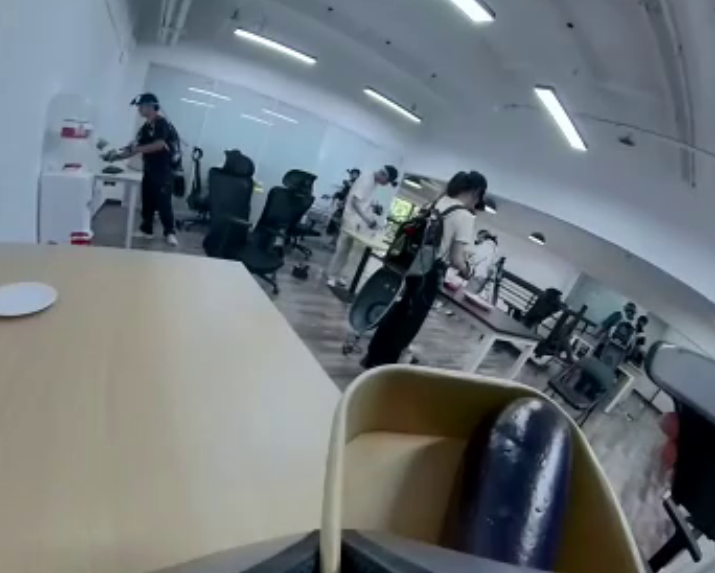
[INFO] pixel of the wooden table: (30, 421)
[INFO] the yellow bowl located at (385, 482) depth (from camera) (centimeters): 14
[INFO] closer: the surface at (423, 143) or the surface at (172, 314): surface at (172, 314)
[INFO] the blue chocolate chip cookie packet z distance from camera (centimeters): Not in the image
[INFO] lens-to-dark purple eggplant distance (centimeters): 12
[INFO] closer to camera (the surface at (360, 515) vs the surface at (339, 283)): surface at (360, 515)
